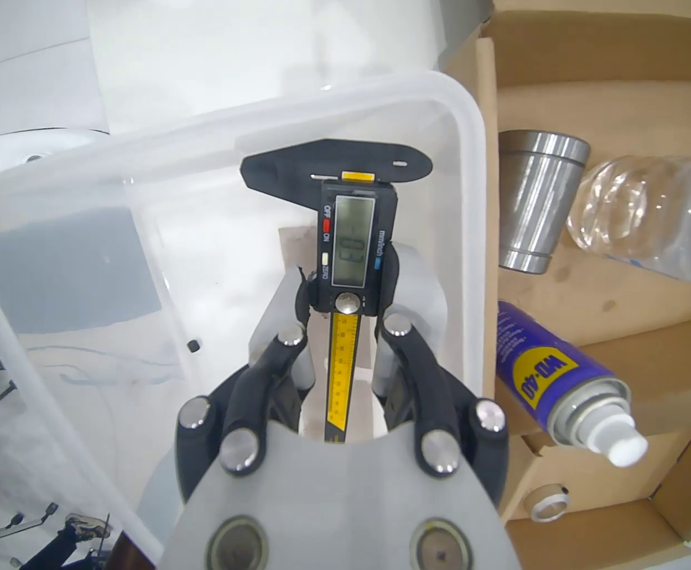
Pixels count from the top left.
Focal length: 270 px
(1) For this image, determine the depth of the black-and-yellow digital caliper at (354, 245). In centimetres, please.
Solution: 11.1 centimeters
(2) Guess how far the spot at pixel (443, 60) is from the lens. In centimetres, please.
Solution: 14.6 centimeters
(3) Which of the two, the spot at pixel (512, 16) or the spot at pixel (518, 112), is further from the camera?
Solution: The spot at pixel (518, 112)
